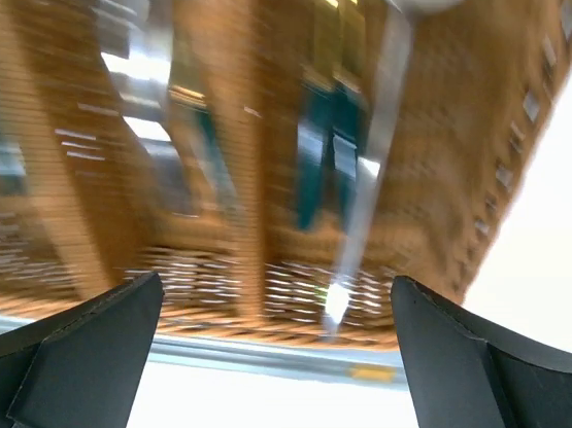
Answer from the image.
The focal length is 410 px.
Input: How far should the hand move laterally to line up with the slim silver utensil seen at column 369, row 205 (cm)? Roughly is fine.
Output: Around 5 centimetres to the right.
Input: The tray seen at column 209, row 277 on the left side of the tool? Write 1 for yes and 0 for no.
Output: 1
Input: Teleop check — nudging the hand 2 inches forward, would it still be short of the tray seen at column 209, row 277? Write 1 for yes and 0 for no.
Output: 1
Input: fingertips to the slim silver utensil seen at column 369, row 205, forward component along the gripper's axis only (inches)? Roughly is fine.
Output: Roughly 3 inches.
